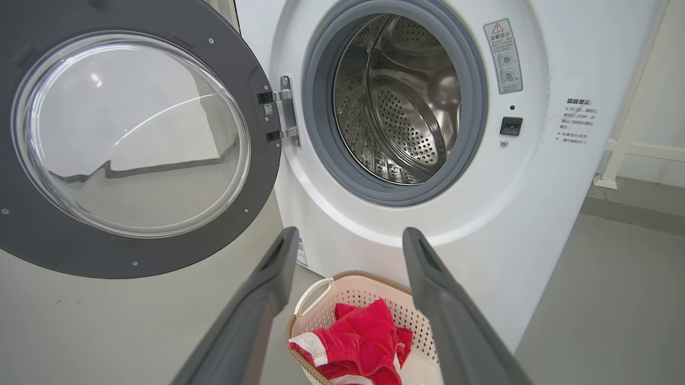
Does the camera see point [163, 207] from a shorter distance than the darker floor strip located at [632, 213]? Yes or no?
yes
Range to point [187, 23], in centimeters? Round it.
38 cm
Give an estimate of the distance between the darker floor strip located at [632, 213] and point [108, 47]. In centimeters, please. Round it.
136 cm
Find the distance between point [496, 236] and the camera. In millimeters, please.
375 mm
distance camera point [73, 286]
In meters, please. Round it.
0.74 m
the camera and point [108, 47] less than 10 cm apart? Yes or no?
no
